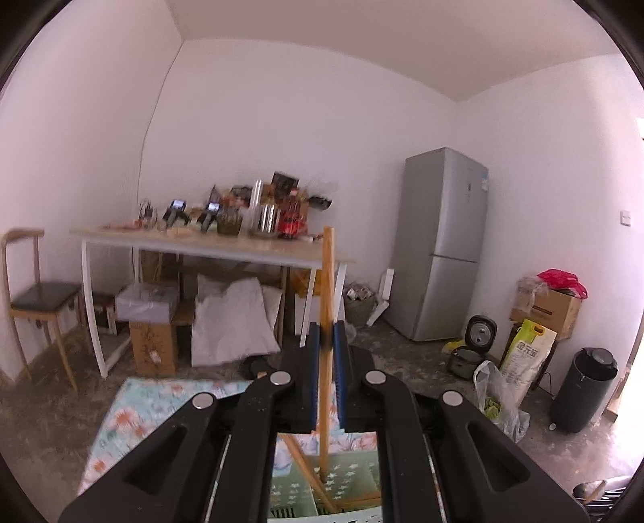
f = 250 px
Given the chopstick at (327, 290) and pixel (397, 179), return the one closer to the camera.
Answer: chopstick at (327, 290)
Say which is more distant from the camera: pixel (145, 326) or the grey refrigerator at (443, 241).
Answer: grey refrigerator at (443, 241)
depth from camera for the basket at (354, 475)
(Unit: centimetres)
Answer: 17.2
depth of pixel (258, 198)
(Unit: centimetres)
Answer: 126.8
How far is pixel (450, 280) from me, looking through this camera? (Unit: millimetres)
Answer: 1833
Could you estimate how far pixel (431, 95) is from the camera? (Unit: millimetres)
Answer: 2126
